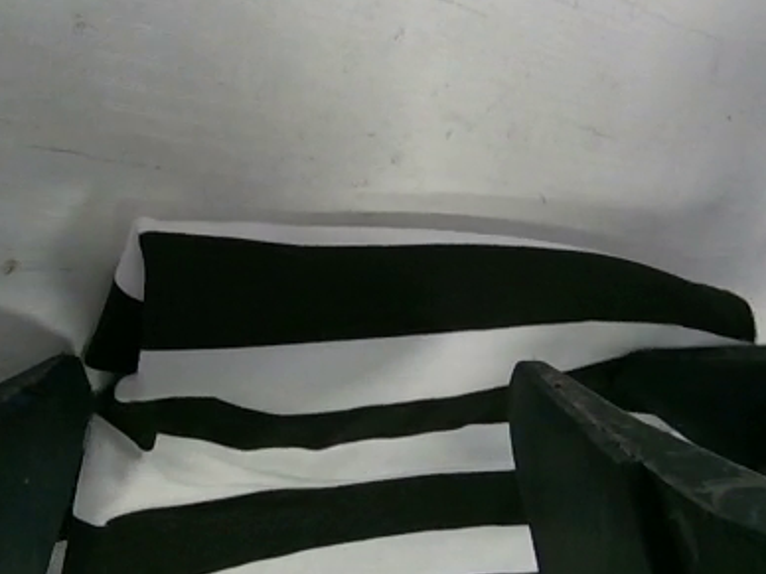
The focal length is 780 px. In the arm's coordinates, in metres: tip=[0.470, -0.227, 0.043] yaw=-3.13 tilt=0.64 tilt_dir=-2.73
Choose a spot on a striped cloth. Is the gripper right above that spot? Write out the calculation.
Striped cloth: at (303, 569)
Spot straight below the gripper: (267, 350)
Gap right in the image ≈ 0.006 m
Gap up in the image ≈ -0.081 m
Image right, in the arm's axes = (cos(yaw), sin(yaw)) = (cos(-3.13), sin(-3.13)) = (-1.000, -0.012)
Image up, in the arm's axes = (-sin(yaw), cos(yaw)) = (0.012, -1.000)
Move = gap right * image right + gap up * image up = 0.006 * (-1.000, -0.012) + (-0.081) * (0.012, -1.000) = (-0.007, 0.081) m
Target = tip + move = (0.470, -0.227) + (-0.007, 0.081) = (0.463, -0.146) m
Distance to move = sqrt((-0.007)^2 + 0.081^2) = 0.081 m
Lined up (within 0.02 m)? 0.081 >= 0.02, so no
